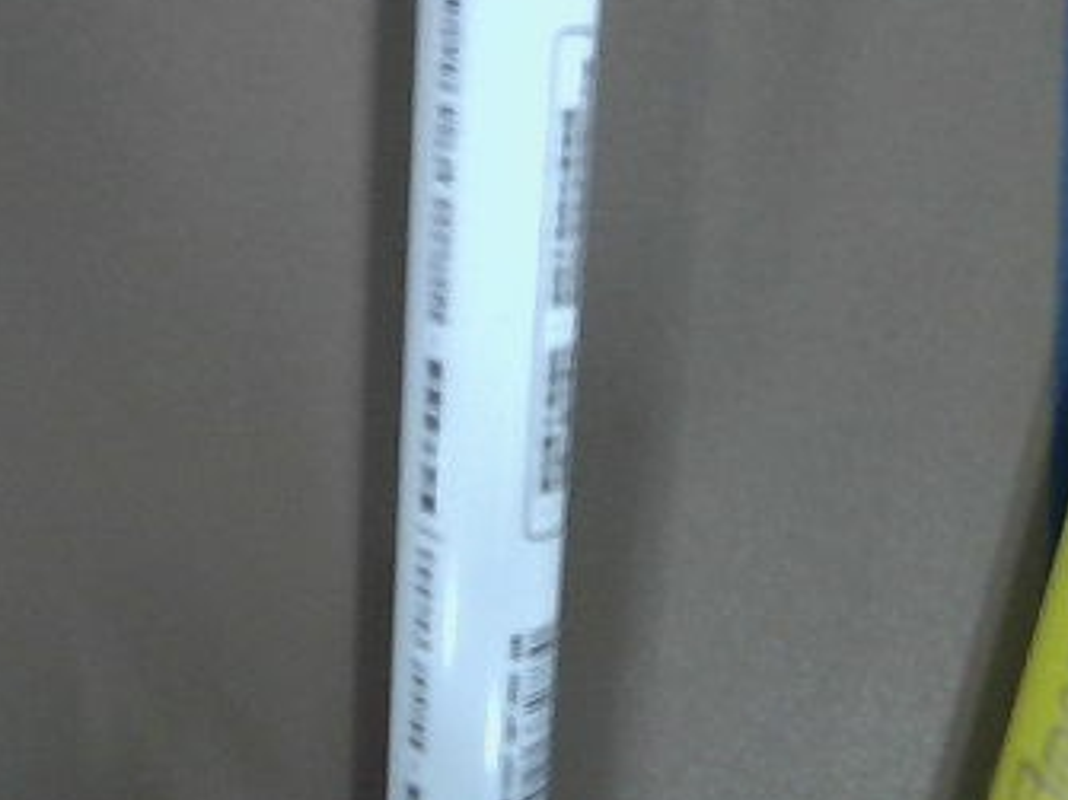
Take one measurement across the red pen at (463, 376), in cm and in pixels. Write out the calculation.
Actual size ≈ 1.5 cm
Opposite edges: (402, 374), (574, 382)
Apparent size = √((574 − 402)² + (382 − 374)²) = 172 px
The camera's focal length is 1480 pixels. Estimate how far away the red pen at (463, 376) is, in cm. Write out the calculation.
Depth = focal length × actual size / apparent size = 1480 × 1.5 / 172 = 12.9 cm
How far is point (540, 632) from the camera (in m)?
0.136
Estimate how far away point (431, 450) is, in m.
0.133
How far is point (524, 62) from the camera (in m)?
0.124
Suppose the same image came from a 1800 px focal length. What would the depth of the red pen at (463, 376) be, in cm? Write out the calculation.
Depth = focal length × actual size / apparent size = 1800 × 1.5 / 172 = 15.7 cm
